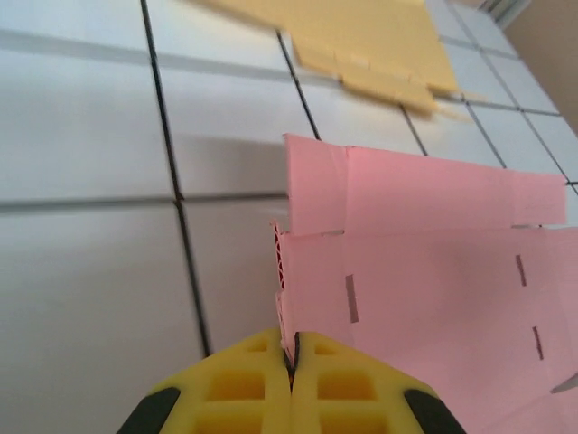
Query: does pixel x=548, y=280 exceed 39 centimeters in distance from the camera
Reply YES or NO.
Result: NO
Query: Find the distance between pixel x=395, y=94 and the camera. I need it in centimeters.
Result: 30 centimeters
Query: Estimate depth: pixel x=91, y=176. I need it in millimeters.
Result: 167 millimeters
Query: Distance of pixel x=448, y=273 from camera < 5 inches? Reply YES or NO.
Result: NO
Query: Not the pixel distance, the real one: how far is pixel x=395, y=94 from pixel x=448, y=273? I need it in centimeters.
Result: 17 centimeters
